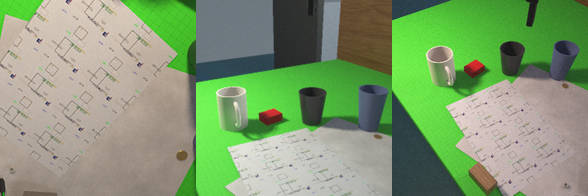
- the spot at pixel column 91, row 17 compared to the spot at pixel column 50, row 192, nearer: the spot at pixel column 91, row 17
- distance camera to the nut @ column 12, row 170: 45.2 cm
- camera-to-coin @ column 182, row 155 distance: 45.8 cm
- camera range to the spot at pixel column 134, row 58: 40.9 cm
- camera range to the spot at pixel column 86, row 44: 40.0 cm
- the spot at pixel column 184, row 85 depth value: 42.6 cm
